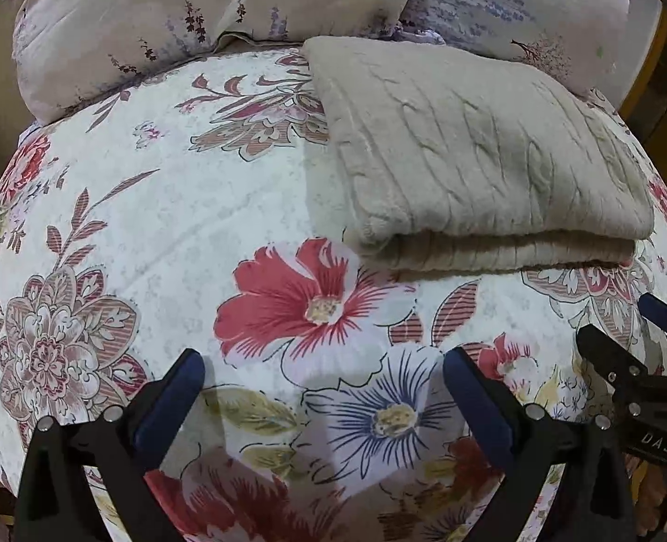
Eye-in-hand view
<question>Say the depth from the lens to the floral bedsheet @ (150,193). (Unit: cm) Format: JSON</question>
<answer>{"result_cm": 15.1}</answer>
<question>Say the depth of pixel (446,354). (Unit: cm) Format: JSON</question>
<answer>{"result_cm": 11.2}</answer>
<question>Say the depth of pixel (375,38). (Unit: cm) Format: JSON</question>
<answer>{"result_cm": 25.5}</answer>
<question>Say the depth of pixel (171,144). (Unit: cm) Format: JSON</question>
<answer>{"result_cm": 17.2}</answer>
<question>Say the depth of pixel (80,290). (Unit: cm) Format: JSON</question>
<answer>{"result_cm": 11.9}</answer>
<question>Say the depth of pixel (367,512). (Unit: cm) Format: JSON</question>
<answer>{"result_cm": 8.7}</answer>
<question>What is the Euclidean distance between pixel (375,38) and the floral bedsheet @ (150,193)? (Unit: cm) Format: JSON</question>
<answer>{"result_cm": 30.0}</answer>
